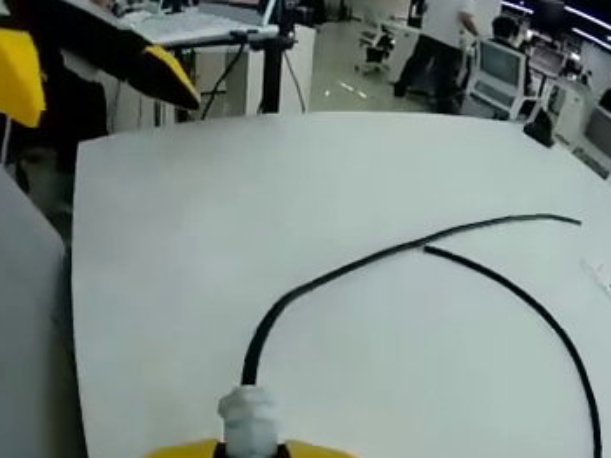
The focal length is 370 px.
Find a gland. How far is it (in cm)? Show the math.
Position in the image: (248, 425)
Edges: (223, 433), (277, 425)
Apparent size = sqrt((277 - 223)**2 + (433 - 425)**2) = 55 px
Actual size ~ 1.9 cm
Distance = focal length * actual size / apparent size = 370 * 1.9 / 55 = 12.8 cm
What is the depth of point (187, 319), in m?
0.26
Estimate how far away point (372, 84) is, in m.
3.46
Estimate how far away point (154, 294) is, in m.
0.28
